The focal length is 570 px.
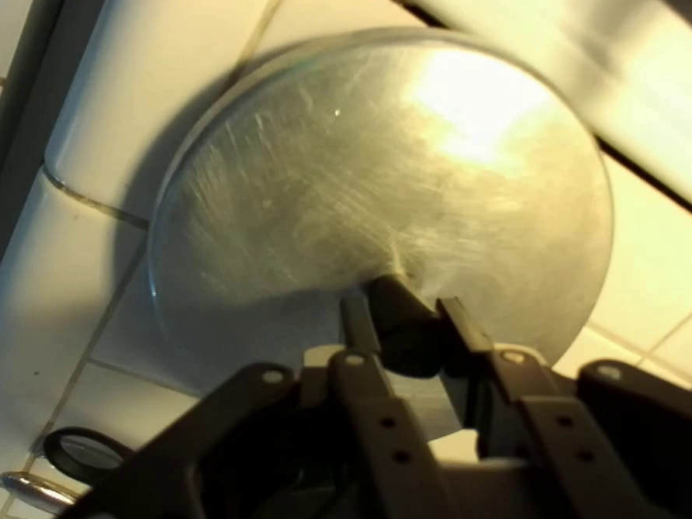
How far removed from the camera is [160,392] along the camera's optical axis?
0.233 m

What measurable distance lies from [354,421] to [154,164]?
0.122 meters

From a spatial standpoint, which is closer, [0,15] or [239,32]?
[239,32]

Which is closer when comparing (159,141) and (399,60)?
(399,60)

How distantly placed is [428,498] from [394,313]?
8.5cm

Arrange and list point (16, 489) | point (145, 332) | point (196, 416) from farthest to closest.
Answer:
1. point (16, 489)
2. point (145, 332)
3. point (196, 416)

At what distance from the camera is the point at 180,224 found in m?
0.168

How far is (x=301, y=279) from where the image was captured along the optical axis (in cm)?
18.2

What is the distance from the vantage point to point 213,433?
9.9 centimetres

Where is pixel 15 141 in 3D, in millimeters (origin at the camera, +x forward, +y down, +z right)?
(227, -49, -137)

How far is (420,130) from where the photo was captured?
6.41 inches

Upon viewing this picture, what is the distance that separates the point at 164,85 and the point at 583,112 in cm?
14.3

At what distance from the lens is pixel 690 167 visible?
230 millimetres

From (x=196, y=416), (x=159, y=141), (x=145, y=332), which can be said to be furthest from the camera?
(x=145, y=332)

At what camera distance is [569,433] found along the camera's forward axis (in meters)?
0.097

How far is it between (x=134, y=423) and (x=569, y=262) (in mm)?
184

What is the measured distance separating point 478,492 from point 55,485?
231mm

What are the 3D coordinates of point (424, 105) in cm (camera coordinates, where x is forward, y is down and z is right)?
(16.0, -4.2, 2.1)

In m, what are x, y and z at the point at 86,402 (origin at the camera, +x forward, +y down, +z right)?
(0.228, 0.059, -0.108)

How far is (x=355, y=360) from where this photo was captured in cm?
12.6

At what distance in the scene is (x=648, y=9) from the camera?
19.5cm

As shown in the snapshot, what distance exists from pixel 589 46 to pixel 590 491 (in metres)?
0.161

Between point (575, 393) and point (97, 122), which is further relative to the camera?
point (97, 122)
